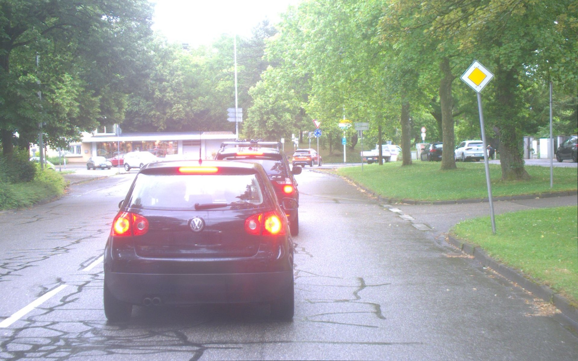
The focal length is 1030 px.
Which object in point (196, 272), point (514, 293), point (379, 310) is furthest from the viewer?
point (514, 293)

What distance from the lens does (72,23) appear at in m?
39.4

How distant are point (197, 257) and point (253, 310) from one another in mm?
836

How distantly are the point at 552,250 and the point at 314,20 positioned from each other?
3406cm

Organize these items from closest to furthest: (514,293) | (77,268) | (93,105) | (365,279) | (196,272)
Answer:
(196,272), (514,293), (365,279), (77,268), (93,105)

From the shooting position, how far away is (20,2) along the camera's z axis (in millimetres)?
33026

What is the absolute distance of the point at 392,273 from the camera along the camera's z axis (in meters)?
13.8

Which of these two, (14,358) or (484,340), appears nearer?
(14,358)

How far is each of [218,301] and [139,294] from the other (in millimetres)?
672

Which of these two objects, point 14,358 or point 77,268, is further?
point 77,268

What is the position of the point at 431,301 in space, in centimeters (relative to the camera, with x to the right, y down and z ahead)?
(158, 135, 1126)

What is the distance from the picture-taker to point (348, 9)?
44.6 meters

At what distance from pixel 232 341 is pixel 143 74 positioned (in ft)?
93.9

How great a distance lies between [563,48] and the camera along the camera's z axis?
2829 centimetres

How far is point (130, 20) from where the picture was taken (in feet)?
116

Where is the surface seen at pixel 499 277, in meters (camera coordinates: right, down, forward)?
(2.71, 1.28, 13.16)

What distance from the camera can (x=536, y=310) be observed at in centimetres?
1061

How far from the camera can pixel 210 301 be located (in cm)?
875

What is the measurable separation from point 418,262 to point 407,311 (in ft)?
14.5

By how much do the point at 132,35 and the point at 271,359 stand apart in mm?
28180

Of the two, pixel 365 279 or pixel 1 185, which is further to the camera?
pixel 1 185

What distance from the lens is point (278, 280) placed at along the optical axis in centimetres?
882

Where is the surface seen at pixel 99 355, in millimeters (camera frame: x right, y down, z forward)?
(-1467, 1385, 8063)
